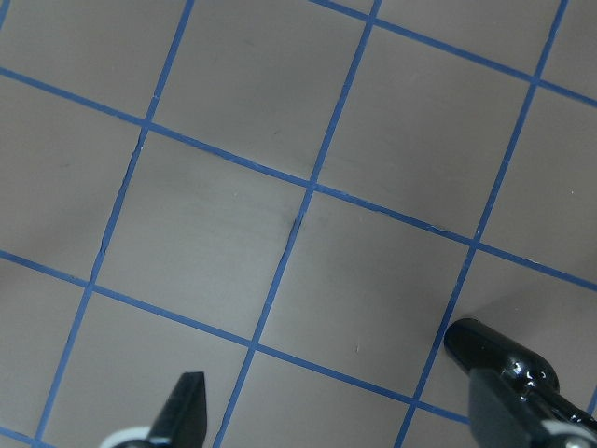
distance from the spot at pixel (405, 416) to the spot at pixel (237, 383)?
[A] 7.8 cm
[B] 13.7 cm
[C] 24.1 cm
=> C
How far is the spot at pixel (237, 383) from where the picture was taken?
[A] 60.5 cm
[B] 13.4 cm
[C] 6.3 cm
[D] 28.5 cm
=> A
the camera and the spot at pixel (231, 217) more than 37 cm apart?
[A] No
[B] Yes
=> B
